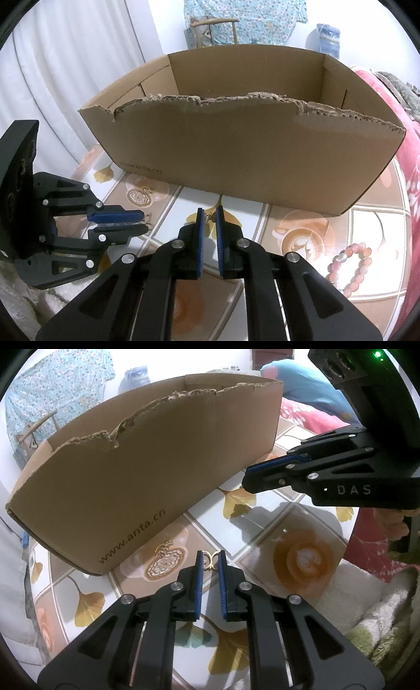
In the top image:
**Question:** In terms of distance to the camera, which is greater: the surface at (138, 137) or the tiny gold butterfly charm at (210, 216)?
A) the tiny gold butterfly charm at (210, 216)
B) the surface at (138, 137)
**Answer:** A) the tiny gold butterfly charm at (210, 216)

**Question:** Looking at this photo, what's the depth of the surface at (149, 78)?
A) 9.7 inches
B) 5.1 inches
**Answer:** A) 9.7 inches

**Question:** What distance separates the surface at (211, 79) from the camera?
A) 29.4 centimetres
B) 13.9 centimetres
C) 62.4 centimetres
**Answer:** A) 29.4 centimetres

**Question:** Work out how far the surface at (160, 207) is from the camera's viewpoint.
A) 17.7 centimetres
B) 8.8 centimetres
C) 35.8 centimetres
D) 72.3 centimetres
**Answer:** A) 17.7 centimetres

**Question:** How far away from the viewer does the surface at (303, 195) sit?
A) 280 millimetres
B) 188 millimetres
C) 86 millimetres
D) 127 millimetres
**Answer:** D) 127 millimetres

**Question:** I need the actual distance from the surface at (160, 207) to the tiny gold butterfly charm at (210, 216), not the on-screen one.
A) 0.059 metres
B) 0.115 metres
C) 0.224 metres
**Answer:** A) 0.059 metres

